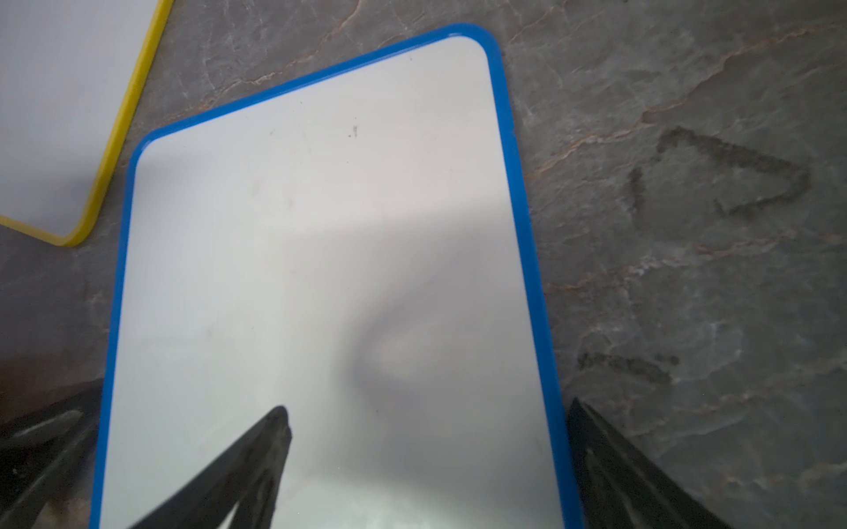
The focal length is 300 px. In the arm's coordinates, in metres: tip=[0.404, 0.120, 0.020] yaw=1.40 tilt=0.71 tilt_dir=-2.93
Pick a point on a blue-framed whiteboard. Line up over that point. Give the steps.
Blue-framed whiteboard: at (327, 283)
Going straight down, the gripper lands at: (436, 416)
Error right in the image ≈ -0.047 m
Error up in the image ≈ 0.046 m
Image right, in the arm's axes = (cos(yaw), sin(yaw)) = (cos(1.40), sin(1.40)) = (0.170, 0.985)
Image up, in the arm's axes = (-sin(yaw), cos(yaw)) = (-0.985, 0.170)
Move = error right × image right + error up × image up = -0.047 × (0.170, 0.985) + 0.046 × (-0.985, 0.170) = (-0.053, -0.038) m
Goal = tip + move = (0.404, 0.120) + (-0.053, -0.038) = (0.351, 0.082) m
Length of the move = √((-0.053)² + (-0.038)²) = 0.065 m
Lined up to begin with (within 0.02 m)? 0.065 ≥ 0.02, so no
